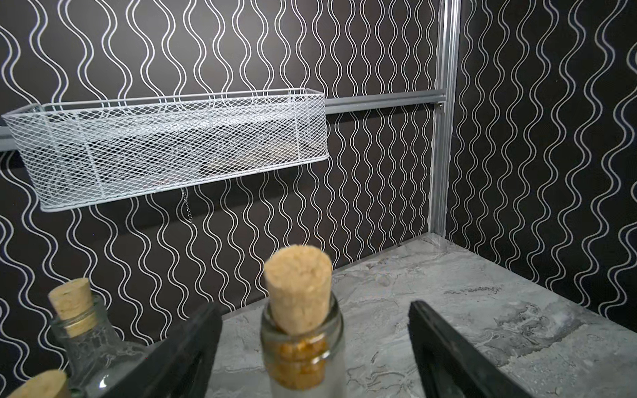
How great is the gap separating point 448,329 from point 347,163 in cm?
53.6

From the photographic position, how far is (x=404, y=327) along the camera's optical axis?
17.69 inches

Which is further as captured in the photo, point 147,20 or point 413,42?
point 413,42

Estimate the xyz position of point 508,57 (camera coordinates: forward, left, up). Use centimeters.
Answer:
(51.0, -43.4, 30.3)

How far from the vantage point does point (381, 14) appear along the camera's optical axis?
528mm

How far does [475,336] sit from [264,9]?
689 mm

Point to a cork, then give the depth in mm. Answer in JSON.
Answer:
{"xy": [298, 276], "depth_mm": 69}

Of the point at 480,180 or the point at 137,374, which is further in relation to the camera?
the point at 480,180

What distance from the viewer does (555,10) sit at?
42.2cm

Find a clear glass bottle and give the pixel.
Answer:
(301, 349)

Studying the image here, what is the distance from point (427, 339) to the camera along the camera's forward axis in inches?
3.34

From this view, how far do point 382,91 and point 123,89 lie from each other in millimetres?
542

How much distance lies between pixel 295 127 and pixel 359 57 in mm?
299

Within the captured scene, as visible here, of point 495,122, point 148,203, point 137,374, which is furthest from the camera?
point 495,122

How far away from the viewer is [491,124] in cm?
57.4

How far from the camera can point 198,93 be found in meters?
0.415

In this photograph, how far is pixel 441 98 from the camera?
2.060 feet

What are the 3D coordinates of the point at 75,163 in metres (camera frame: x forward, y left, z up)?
(0.265, 0.287, 0.039)

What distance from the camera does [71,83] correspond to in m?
0.342
